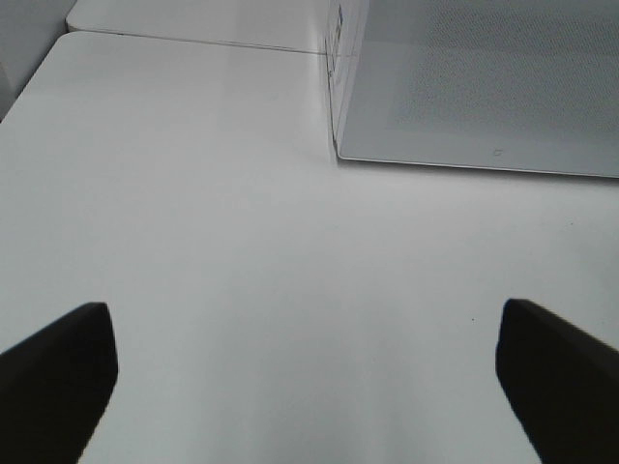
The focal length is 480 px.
left shift needed to align gripper with the microwave located at column 474, row 87? (Y/N)
N

Say the depth of the microwave located at column 474, row 87. I need it in inches. Roughly is fine. Leave out the unit.
18

